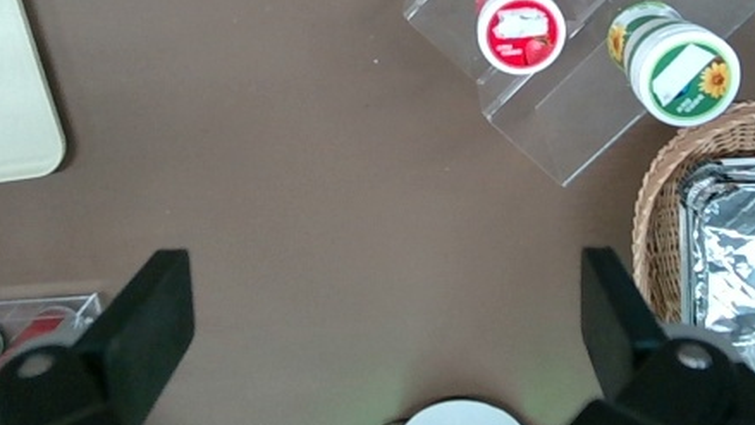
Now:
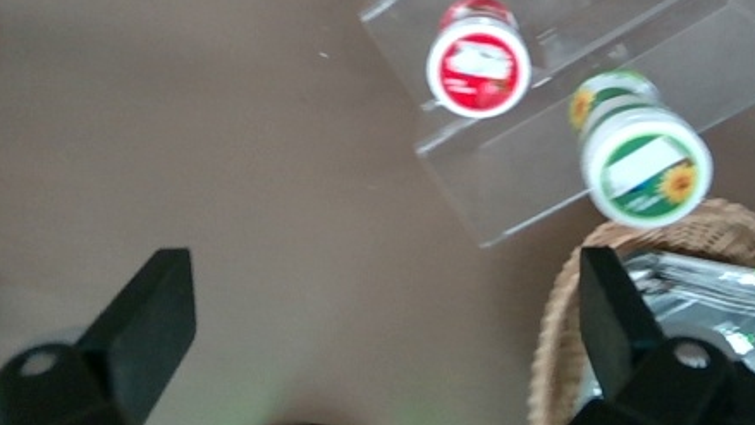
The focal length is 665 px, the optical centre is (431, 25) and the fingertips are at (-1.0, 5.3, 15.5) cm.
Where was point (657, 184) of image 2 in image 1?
[699, 85]
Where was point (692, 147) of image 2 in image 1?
[718, 47]
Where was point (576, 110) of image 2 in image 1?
[614, 45]
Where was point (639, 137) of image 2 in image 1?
[672, 49]
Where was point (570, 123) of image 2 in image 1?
[611, 57]
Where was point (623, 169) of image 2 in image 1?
[666, 79]
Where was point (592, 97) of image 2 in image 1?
[624, 30]
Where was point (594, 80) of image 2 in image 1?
[621, 16]
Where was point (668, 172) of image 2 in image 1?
[704, 73]
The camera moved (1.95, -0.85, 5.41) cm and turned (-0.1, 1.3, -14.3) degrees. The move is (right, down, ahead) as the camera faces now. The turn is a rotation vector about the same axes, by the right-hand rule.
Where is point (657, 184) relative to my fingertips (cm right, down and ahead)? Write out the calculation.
In image 1: (699, 85)
Lens distortion: small
Without the rotation = (699, 85) rotated by (0.1, -1.3, 14.3) degrees = (659, 145)
Shift in y = 145 - 184 = -39 px
Pixels from centre = 145 - 25 = 120 px
Depth = (focal length × move down - pixels from centre × move ahead) / shift = (665 × (-0.85) - 120 × 5.41) / (-39) = (-565.25 - 649.2) / (-39) = -1214.45 / (-39) = 31.1 cm
Right of the camera = (x - centre x) × depth / focal length = (657 - 431) × 31.1 / 665 = 10.6 cm
Down from the camera = (y - centre y) × depth / focal length = (184 - 25) × 31.1 / 665 = 7.4 cm
Offset = (right, down, depth) - fingertips = (10.6, 7.4, 31.1) - (-1.0, 5.3, 15.5) = (11.6, 2.1, 15.6) cm
Is that point where the fingertips would close? no
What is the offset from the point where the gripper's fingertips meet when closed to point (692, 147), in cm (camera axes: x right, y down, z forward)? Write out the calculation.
In image 1: (718, 47)
Lens distortion: small
Without the rotation = (718, 47) rotated by (0.1, -1.3, 14.3) degrees = (686, 113)
Shift in y = 113 - 147 = -34 px
Pixels from centre = 113 - 25 = 88 px
Depth = (focal length × move down - pixels from centre × move ahead) / shift = (665 × (-0.85) - 88 × 5.41) / (-34) = (-565.25 - 476.08) / (-34) = -1041.33 / (-34) = 30.6 cm
Right of the camera = (x - centre x) × depth / focal length = (692 - 431) × 30.6 / 665 = 12.0 cm
Down from the camera = (y - centre y) × depth / focal length = (147 - 25) × 30.6 / 665 = 5.6 cm
Offset = (right, down, depth) - fingertips = (12.0, 5.6, 30.6) - (-1.0, 5.3, 15.5) = (13.0, 0.3, 15.1) cm
Is that point where the fingertips would close? no
